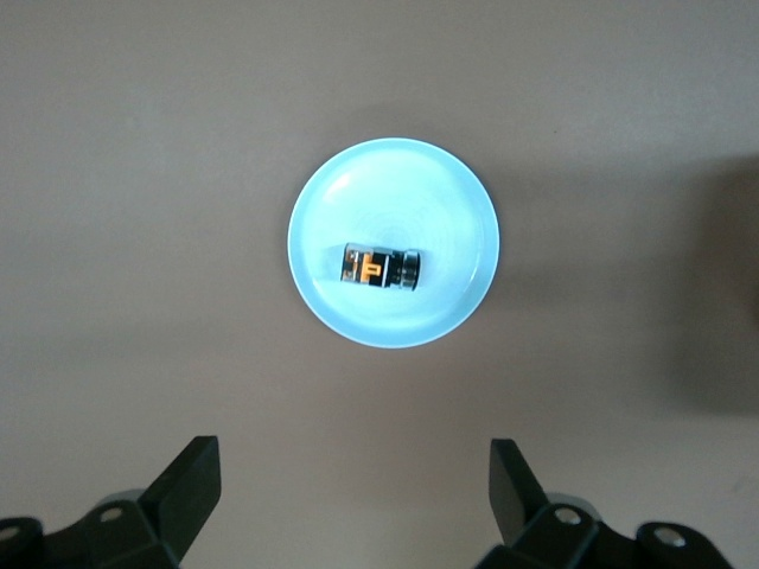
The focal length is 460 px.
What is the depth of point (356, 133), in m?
0.397
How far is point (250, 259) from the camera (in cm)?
42.4
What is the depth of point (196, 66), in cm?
38.4
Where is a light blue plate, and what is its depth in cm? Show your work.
Pixel: (399, 195)
Edges: (288, 243), (498, 243)
Apparent span = 498 − 288 = 210 px
Physical span ≈ 18.4 cm
Distance from the camera = focal length × physical span ÷ apparent span = 460 × 18.4 ÷ 210 = 40.3 cm
